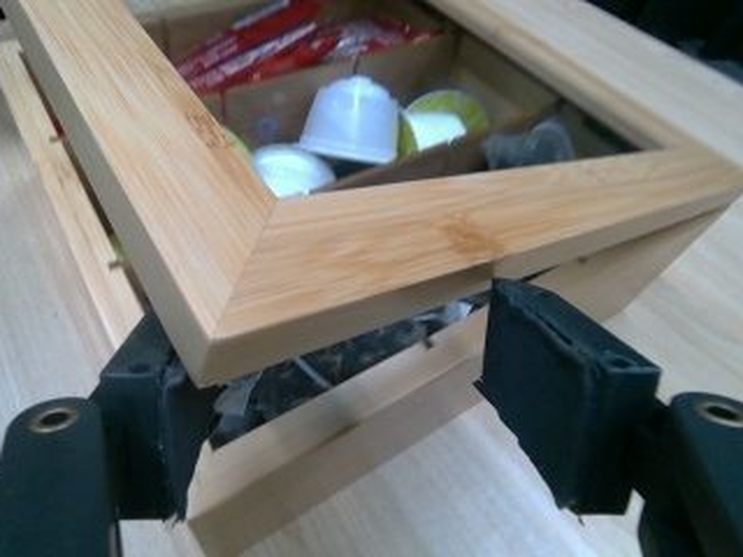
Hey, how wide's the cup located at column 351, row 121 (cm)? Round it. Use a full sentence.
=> A grasp on the cup located at column 351, row 121 requires a jaw opening of about 4 centimeters.
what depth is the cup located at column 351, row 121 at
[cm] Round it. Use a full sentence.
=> From the lens, the cup located at column 351, row 121 is about 22 centimeters away.
